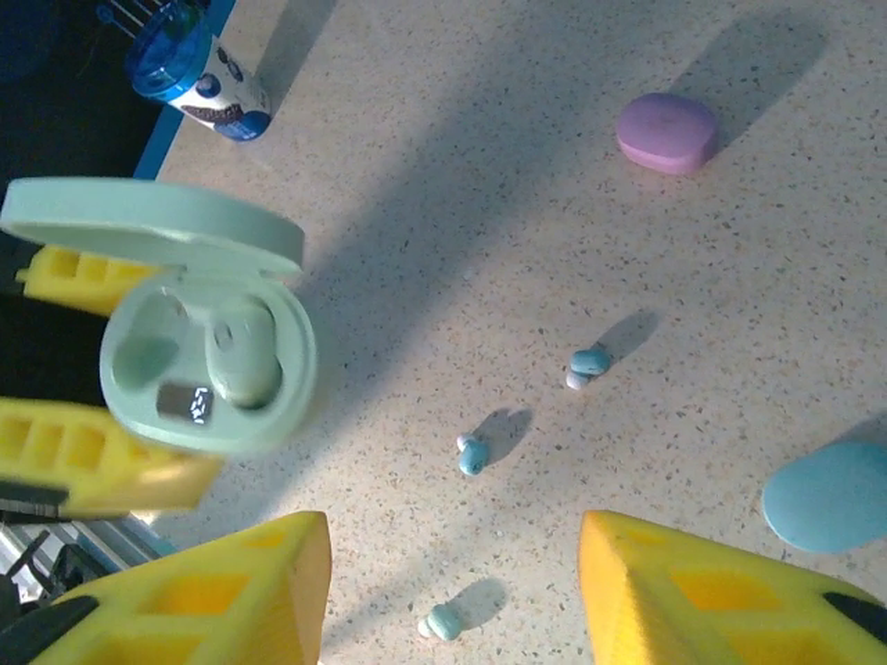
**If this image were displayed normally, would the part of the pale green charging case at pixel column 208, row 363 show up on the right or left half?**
left

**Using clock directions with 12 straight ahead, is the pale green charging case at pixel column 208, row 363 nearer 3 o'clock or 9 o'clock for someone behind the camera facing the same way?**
9 o'clock

